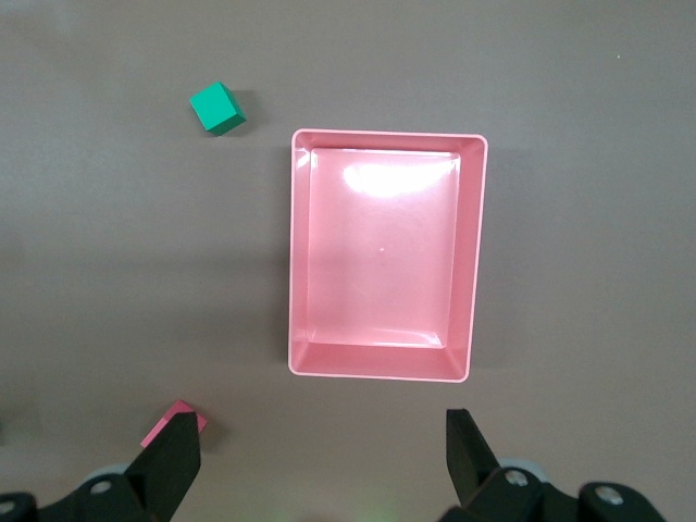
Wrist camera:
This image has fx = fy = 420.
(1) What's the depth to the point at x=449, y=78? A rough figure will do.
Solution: 59 cm
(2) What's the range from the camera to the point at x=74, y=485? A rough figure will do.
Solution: 72 cm
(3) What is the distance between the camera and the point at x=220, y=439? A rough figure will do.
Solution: 70 cm
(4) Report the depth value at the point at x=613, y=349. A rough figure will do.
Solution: 64 cm
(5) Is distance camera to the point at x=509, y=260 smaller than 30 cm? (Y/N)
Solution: N
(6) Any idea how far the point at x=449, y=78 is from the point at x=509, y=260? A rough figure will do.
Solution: 28 cm
